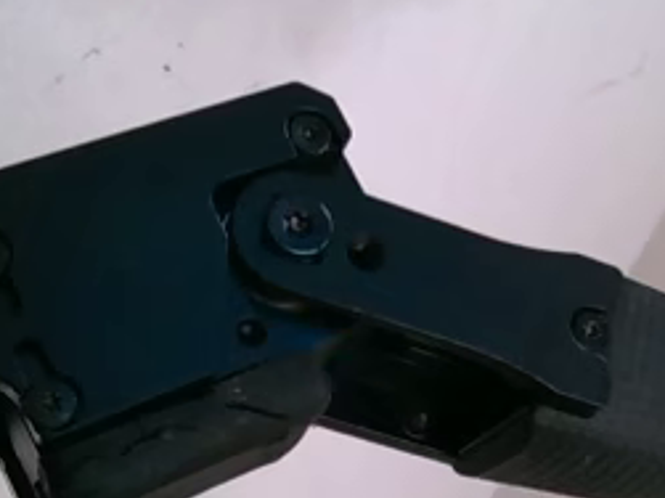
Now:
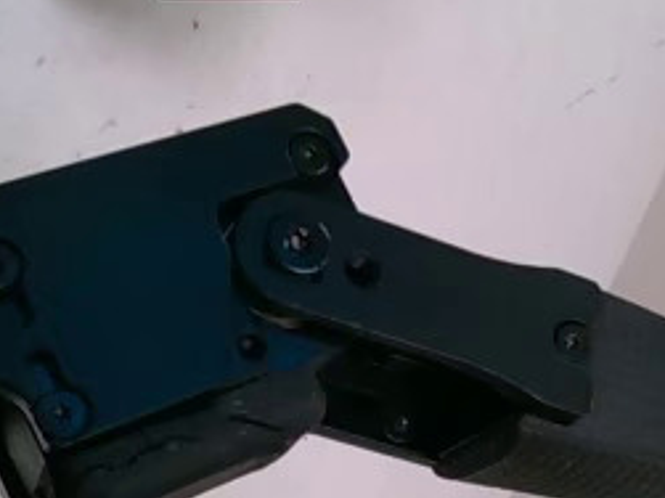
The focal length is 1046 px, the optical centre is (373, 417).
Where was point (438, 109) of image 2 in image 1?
[443, 82]
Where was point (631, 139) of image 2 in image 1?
[650, 138]
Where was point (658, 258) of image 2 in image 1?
out of view
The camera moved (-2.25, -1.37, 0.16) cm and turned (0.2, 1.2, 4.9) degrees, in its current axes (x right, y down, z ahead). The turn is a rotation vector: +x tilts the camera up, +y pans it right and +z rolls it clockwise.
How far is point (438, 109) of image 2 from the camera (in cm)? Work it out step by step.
Same point in image 1: (443, 82)
Lens distortion: small
Corrected for the turn = (443, 82) rotated by (-0.2, -1.2, -4.9) degrees = (392, 83)
Parallax in x = 392 - 438 = -46 px
Pixels from centre = 392 - 373 = 19 px
Depth = (focal length * move right - pixels from centre * move ahead) / parallax = (1046 * (-2.25) - 19 * 0.16) / (-46) = (-2353.5 - 3.04) / (-46) = -2356.54 / (-46) = 51.2 cm
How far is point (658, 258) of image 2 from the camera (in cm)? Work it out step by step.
Same point in image 1: out of view, so can't triangulate
Depth: about 128.5 cm
